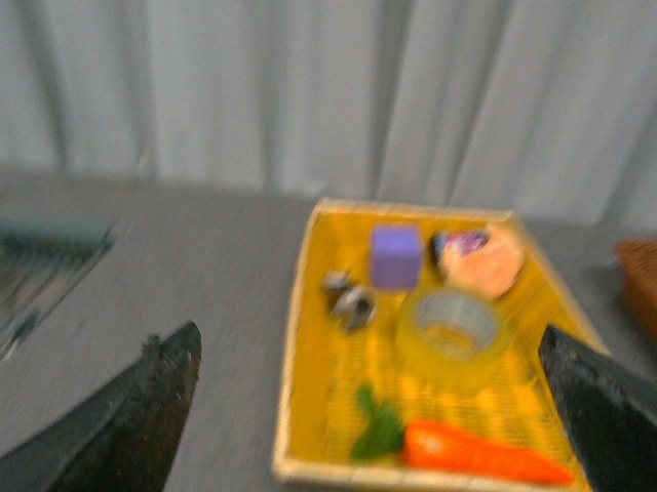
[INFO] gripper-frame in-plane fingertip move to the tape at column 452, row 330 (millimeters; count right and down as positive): (132, 243)
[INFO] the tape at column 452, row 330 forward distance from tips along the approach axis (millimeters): 280
